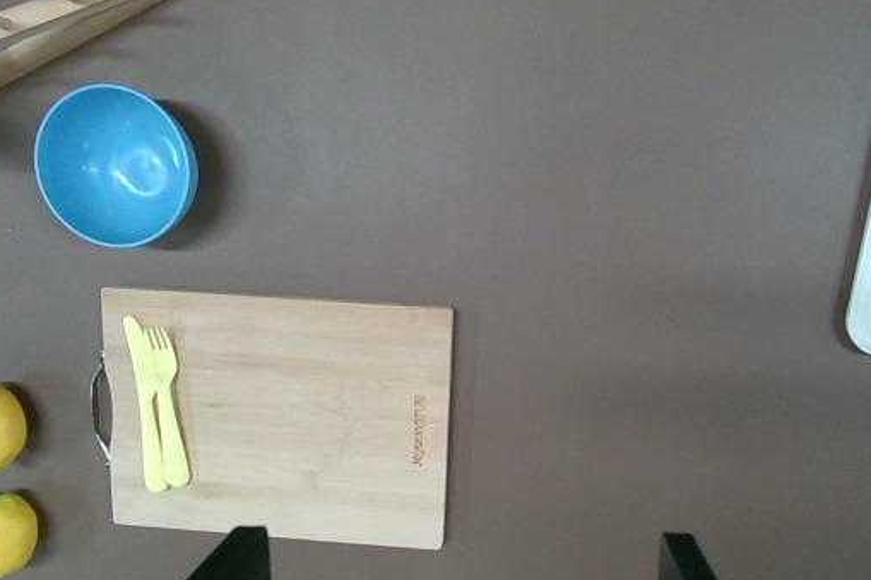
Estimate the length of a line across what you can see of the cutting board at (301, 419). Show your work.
Physical size ≈ 32.7 cm
Edges: (111, 408), (448, 429)
Size in pixels = √((448 - 111)² + (429 - 408)²) = 338 px
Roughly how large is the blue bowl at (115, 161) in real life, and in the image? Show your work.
Physical size ≈ 13.0 cm
Edges: (52, 211), (173, 120)
Size in pixels = √((173 - 52)² + (211 - 120)²) = 151 px
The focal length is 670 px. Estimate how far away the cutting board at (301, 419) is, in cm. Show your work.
Distance = focal length · physical size / size in pixels = 670 · 32.7 / 338 = 64.8 cm
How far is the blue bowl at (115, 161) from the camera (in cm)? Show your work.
Distance = focal length · physical size / size in pixels = 670 · 13.0 / 151 = 57.7 cm
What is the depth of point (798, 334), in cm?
61.5
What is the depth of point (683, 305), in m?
0.61
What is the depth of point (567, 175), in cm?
59.8
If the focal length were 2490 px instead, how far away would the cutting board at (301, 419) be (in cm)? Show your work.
Distance = focal length · physical size / size in pixels = 2490 · 32.7 / 338 = 240.9 cm
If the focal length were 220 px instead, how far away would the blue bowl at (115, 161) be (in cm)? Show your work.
Distance = focal length · physical size / size in pixels = 220 · 13.0 / 151 = 18.9 cm
